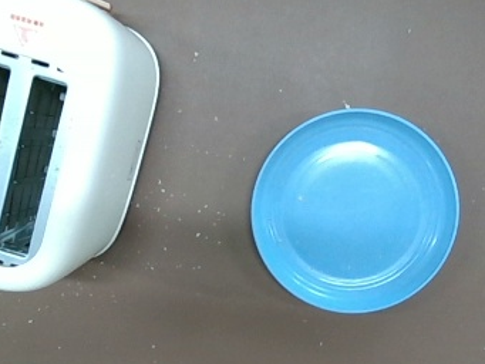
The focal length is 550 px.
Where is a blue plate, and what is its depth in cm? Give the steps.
Pixel: (356, 195)
Edge pixels: (252, 211), (458, 211)
Size in pixels = 458 - 252 = 206 px
Real size ≈ 19.8 cm
Depth = focal length * real size / size in pixels = 550 * 19.8 / 206 = 52.9 cm
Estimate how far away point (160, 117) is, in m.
0.543
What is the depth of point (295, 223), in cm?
54.8
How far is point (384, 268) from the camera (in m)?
0.551
